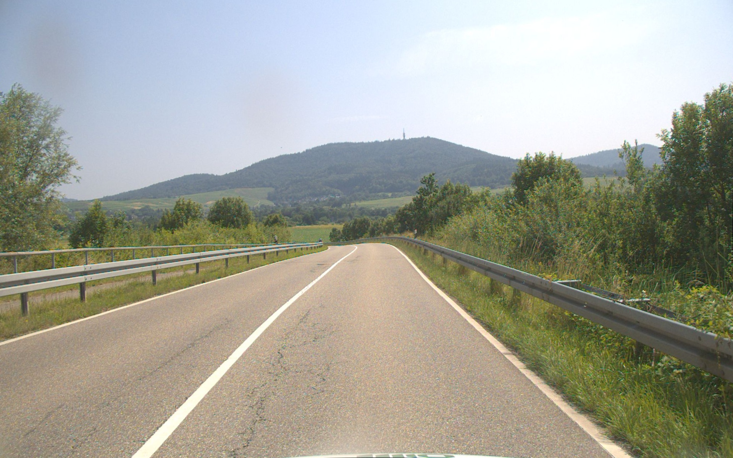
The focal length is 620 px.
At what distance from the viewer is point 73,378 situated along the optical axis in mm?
5927

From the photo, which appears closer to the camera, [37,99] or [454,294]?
[454,294]

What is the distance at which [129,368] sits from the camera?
6.34m

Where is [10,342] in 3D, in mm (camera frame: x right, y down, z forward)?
(-4549, 1404, 7749)

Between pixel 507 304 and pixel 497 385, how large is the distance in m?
3.97

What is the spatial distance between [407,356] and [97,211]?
89.5 ft

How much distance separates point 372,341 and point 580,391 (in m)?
3.02

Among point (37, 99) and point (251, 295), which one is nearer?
point (251, 295)

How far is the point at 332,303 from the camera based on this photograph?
11392 mm

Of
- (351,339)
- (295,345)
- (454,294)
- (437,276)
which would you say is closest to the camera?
(295,345)

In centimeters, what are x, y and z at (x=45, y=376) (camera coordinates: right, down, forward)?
(-318, 140, 599)

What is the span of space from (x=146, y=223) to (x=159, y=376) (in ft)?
91.0

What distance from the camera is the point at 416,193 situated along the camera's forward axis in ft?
203

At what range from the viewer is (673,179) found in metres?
13.0

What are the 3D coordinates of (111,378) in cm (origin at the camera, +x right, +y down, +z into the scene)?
(-246, 138, 580)

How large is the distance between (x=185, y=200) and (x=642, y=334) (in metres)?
42.2

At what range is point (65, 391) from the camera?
17.9 feet

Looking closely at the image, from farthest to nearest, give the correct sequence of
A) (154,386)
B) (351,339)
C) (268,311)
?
(268,311) → (351,339) → (154,386)

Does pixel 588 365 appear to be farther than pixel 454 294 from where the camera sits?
No

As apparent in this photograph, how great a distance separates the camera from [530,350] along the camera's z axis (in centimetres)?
688

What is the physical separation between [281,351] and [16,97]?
24.9 metres

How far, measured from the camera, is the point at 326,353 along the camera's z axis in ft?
23.2

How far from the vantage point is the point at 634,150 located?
14130mm
